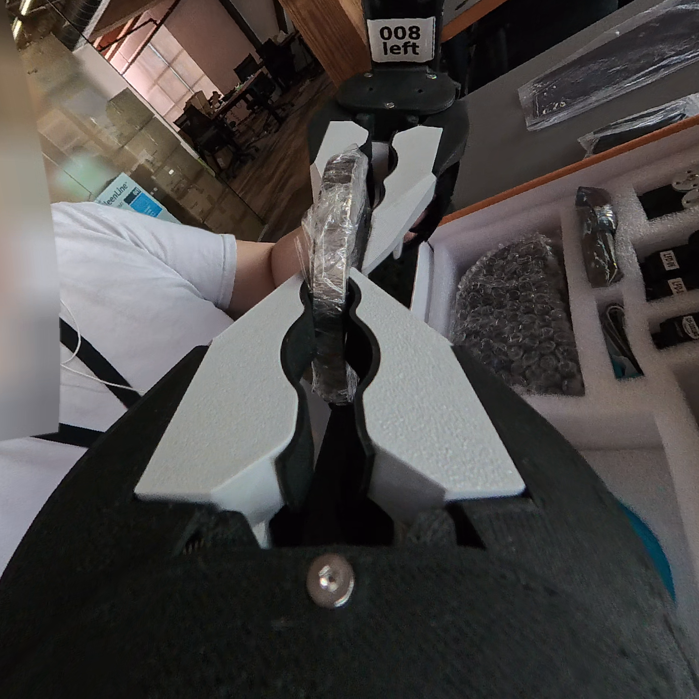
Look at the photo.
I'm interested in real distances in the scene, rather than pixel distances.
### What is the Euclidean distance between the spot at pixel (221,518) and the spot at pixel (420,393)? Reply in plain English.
The spot at pixel (221,518) and the spot at pixel (420,393) sit about 4.3 centimeters from each other.

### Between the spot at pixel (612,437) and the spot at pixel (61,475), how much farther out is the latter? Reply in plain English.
From the camera, the spot at pixel (61,475) is more distant than the spot at pixel (612,437) by 12.1 centimeters.

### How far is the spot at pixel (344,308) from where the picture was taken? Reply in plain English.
Seen from the camera, the spot at pixel (344,308) lies at a depth of 11.9 centimeters.

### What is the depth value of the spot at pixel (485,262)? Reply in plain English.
The spot at pixel (485,262) sits 31.5 centimeters from the camera.

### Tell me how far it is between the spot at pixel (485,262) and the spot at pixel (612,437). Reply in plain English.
The straight-line distance between the spot at pixel (485,262) and the spot at pixel (612,437) is 15.0 centimeters.

